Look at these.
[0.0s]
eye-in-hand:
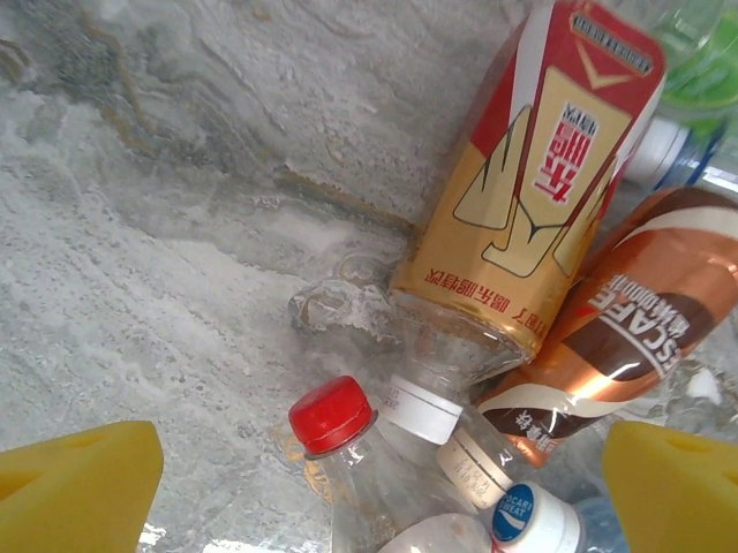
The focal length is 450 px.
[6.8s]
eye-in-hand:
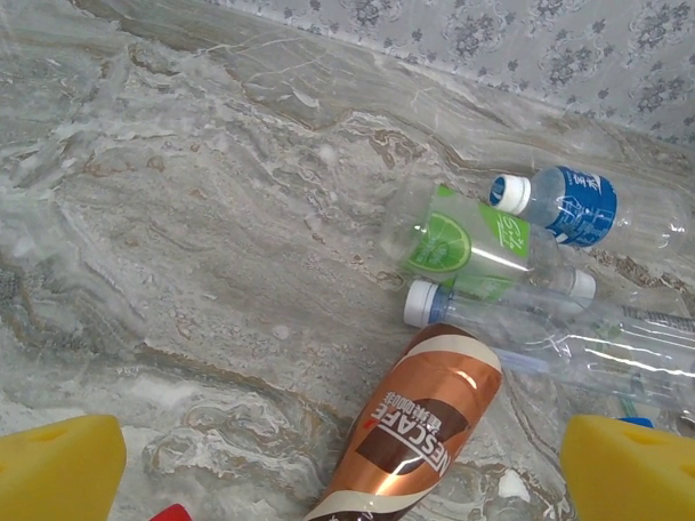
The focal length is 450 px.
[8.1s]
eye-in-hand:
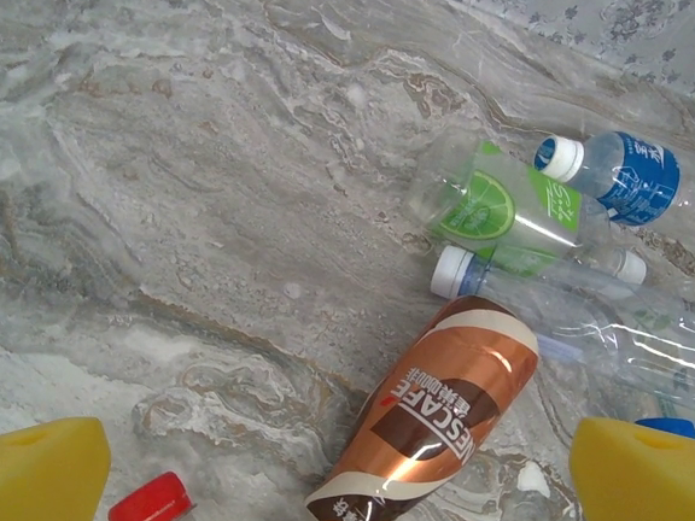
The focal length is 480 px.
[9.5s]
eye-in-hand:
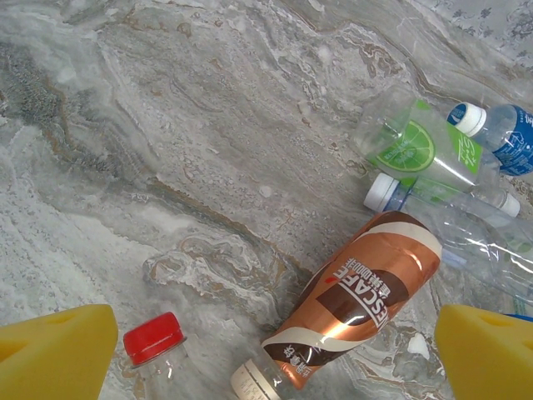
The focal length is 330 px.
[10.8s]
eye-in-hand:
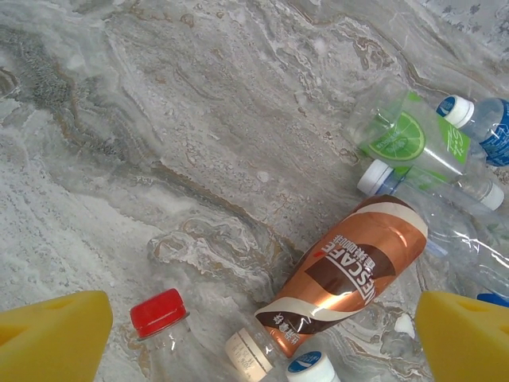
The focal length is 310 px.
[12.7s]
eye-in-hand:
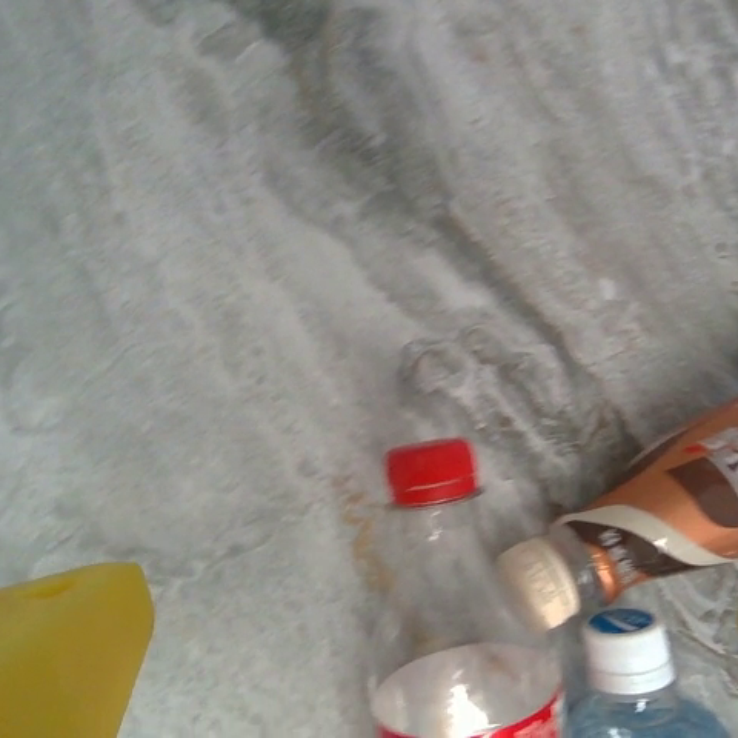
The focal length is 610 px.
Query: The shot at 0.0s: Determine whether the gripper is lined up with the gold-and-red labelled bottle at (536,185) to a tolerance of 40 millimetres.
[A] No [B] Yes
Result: A
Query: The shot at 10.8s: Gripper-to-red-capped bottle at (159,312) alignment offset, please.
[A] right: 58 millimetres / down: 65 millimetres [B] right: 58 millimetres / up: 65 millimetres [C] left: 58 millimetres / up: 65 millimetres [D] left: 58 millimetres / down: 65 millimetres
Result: D
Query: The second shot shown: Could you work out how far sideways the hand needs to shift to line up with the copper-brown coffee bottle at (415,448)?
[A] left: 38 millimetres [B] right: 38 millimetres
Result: B
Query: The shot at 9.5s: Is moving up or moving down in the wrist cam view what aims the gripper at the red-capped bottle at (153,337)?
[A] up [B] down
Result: B
